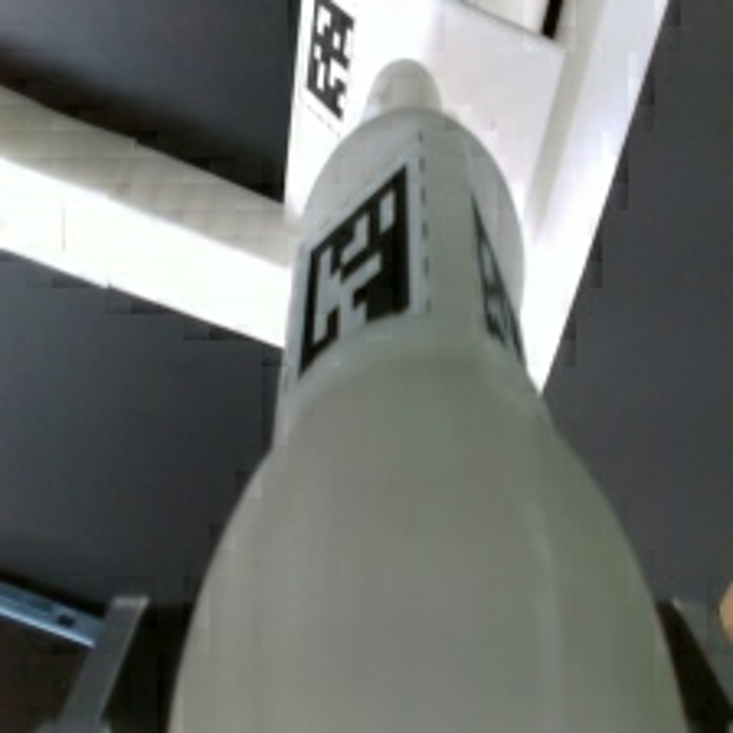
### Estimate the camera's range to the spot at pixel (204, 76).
19.8 centimetres

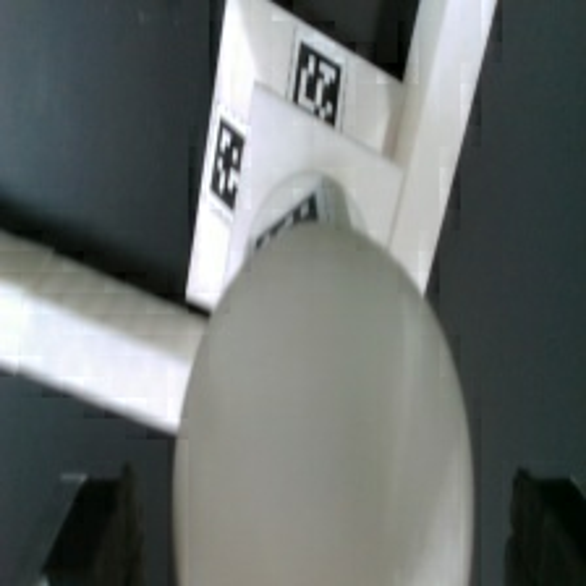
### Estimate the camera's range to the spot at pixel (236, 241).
14.2 centimetres

